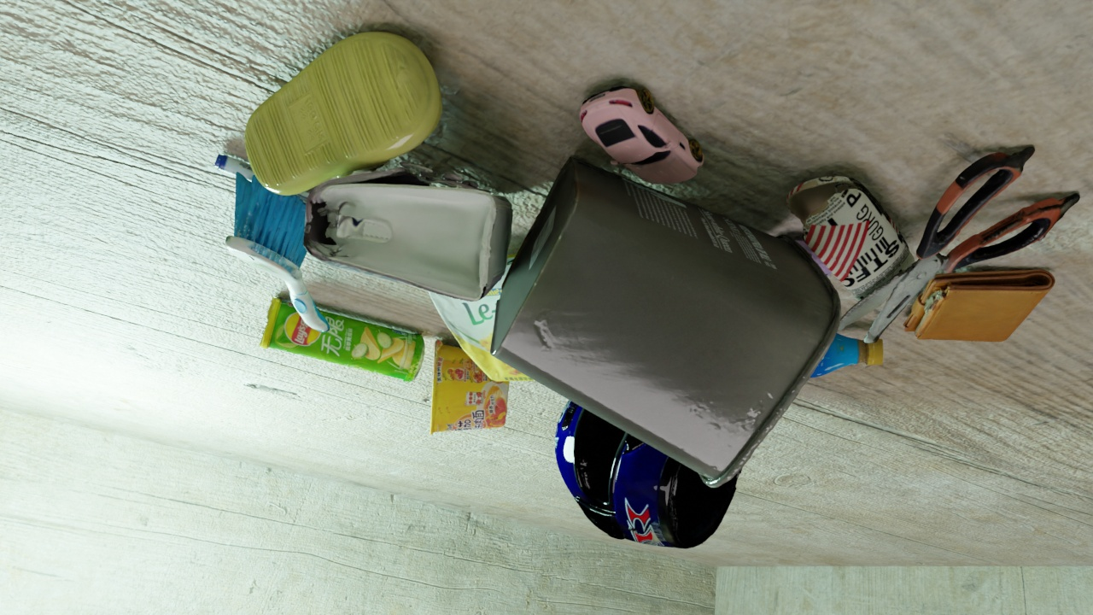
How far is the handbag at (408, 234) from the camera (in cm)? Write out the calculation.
Edges: (307, 198), (506, 255)
Real size across the line of sight ~ 17.4 cm
Size in pixels = sqrt((506 - 307)**2 + (255 - 198)**2) = 207 px
Focal length ~ 780 px
Depth = focal length * real size / size in pixels = 780 * 17.4 / 207 = 65.6 cm
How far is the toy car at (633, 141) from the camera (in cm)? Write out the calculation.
Edges: (597, 93), (683, 181)
Real size across the line of sight ~ 9.6 cm
Size in pixels = sqrt((683 - 597)**2 + (181 - 93)**2) = 123 px
Depth = focal length * real size / size in pixels = 780 * 9.6 / 123 = 60.9 cm
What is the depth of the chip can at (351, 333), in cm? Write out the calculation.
Edges: (267, 321), (423, 359)
Real size across the line of sight ~ 22.6 cm
Size in pixels = sqrt((423 - 267)**2 + (359 - 321)**2) = 161 px
Depth = focal length * real size / size in pixels = 780 * 22.6 / 161 = 109.5 cm
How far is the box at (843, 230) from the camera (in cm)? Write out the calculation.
Edges: (804, 181), (886, 282)
Real size across the line of sight ~ 11.3 cm
Size in pixels = sqrt((886 - 804)**2 + (282 - 181)**2) = 130 px
Depth = focal length * real size / size in pixels = 780 * 11.3 / 130 = 67.8 cm
